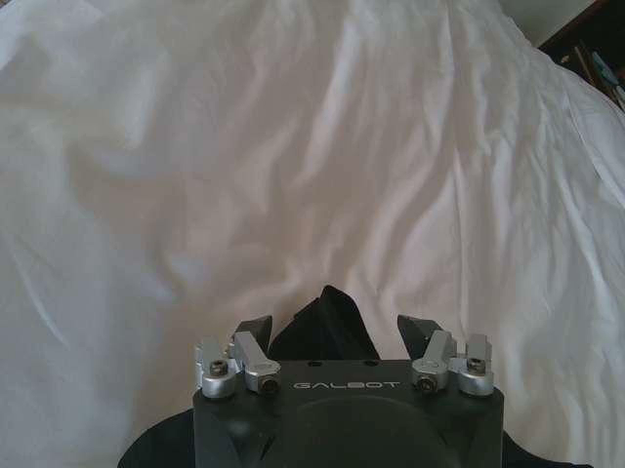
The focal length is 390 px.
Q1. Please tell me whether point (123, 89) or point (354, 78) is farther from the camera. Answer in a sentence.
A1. Point (354, 78) is the farther one.

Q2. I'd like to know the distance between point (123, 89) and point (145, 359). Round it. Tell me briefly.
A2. approx 19 cm

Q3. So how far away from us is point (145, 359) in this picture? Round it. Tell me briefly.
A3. Estimated at 23 cm.

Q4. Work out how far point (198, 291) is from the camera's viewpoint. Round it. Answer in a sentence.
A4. The camera is 27 cm from point (198, 291).

